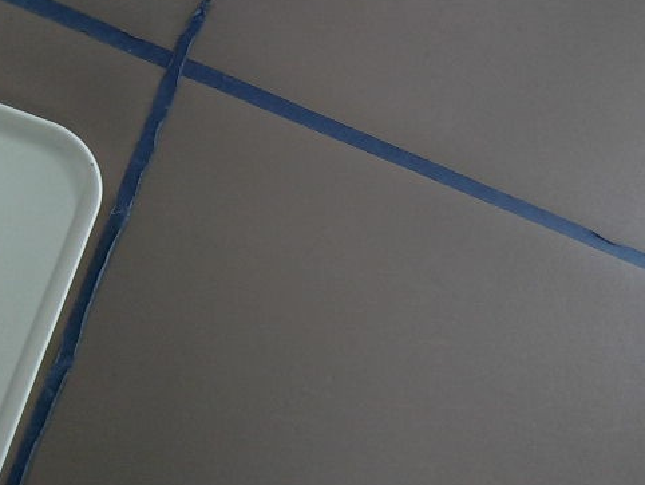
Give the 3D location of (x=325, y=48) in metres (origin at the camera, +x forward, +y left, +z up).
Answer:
(0.355, -0.002, 0.112)

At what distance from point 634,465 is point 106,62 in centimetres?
42.4

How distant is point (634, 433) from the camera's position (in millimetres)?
431

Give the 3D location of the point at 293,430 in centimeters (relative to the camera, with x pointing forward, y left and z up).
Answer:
(35.6, 1.6, -10.6)

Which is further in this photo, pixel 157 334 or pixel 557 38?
pixel 557 38

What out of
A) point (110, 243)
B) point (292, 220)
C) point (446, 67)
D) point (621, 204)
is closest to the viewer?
point (110, 243)

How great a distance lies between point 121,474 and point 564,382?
27.8 cm

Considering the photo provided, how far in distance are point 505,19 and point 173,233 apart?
246 millimetres

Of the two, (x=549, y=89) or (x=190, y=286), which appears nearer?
(x=190, y=286)

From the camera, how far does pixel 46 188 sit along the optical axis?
1.015ft

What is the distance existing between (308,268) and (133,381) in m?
0.111

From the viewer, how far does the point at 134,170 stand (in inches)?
12.81

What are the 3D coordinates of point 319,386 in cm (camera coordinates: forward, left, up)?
(36.0, 0.2, -8.2)

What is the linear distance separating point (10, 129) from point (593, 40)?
36.1cm

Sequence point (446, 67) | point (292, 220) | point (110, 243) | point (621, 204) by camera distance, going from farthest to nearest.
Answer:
1. point (621, 204)
2. point (446, 67)
3. point (292, 220)
4. point (110, 243)

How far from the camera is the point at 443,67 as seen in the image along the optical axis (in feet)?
1.242

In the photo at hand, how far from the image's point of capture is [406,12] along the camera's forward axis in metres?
0.370

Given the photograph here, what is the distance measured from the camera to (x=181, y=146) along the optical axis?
1.090 feet

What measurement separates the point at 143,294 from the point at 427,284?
166 mm

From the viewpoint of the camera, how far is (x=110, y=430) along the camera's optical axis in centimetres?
32.6

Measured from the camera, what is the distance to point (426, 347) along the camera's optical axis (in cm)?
38.1

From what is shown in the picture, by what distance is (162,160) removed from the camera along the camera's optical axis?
0.329 metres

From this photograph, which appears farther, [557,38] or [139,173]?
[557,38]
